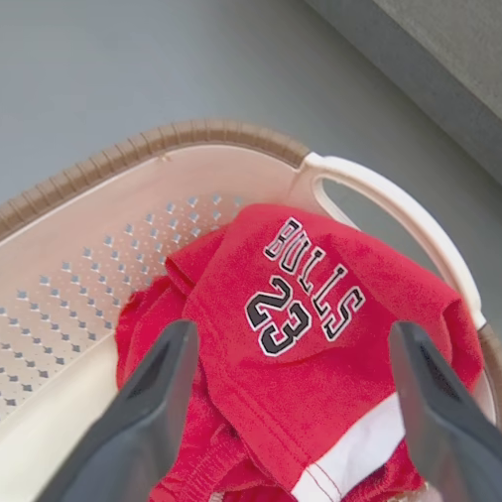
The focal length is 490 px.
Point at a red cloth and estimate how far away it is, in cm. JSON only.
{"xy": [292, 289], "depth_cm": 21.8}
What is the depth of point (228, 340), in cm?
23.4
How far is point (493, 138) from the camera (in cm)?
32.1
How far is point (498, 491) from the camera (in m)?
0.066
